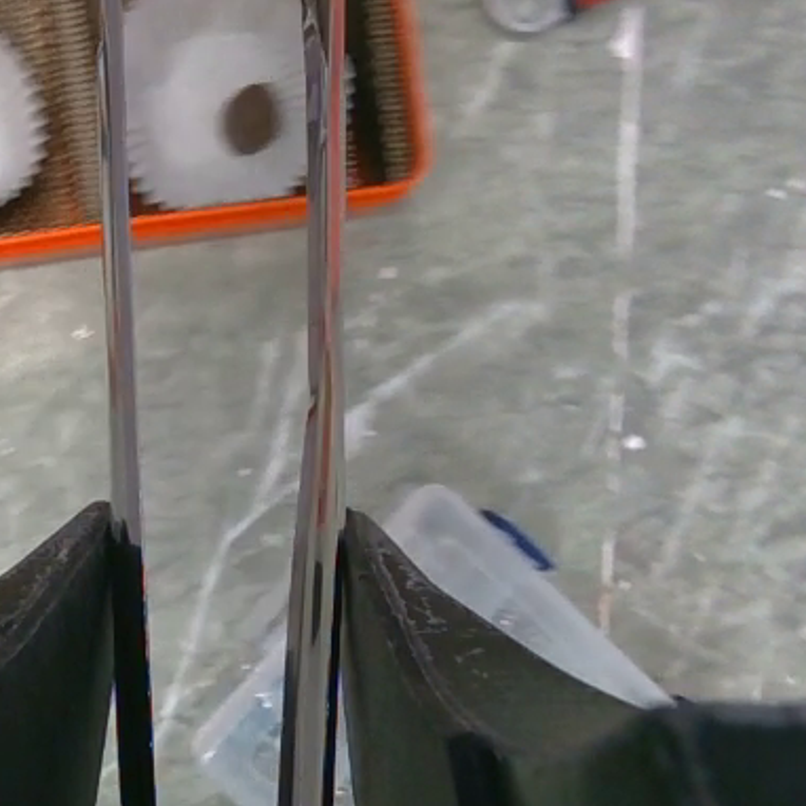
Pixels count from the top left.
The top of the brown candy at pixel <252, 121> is 1.8 centimeters above the table.
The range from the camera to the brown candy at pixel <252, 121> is 32.7 centimeters.
